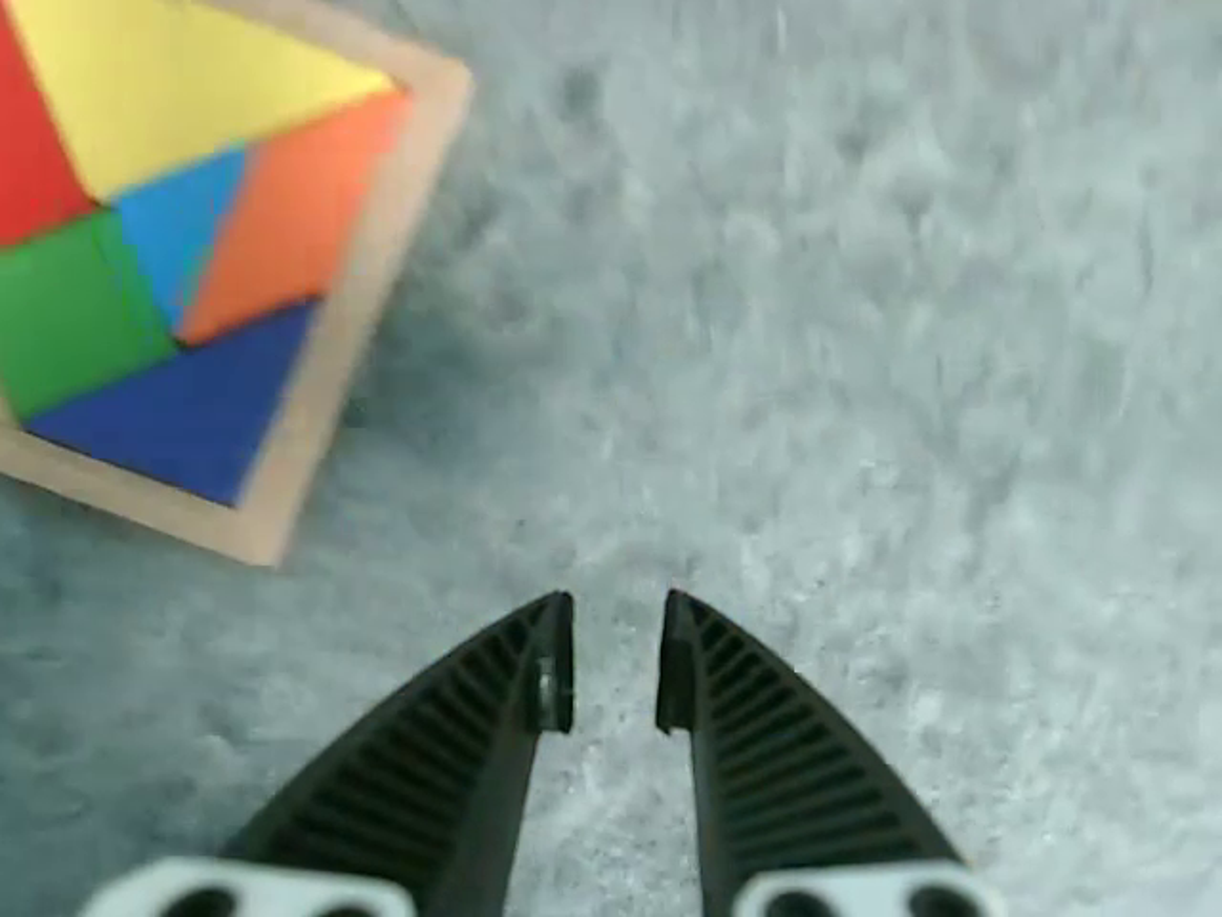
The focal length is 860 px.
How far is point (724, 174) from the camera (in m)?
0.204
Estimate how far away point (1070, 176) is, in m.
0.211
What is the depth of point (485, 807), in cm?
8.9
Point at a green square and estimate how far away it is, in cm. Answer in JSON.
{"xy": [83, 325], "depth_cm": 18.2}
